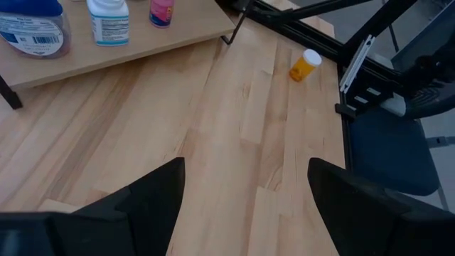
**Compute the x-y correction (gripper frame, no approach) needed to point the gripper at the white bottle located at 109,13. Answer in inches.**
Move the gripper 6.8 inches to the left and 3.9 inches up.

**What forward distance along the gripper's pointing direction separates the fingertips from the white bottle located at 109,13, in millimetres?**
Close to 245 millimetres.

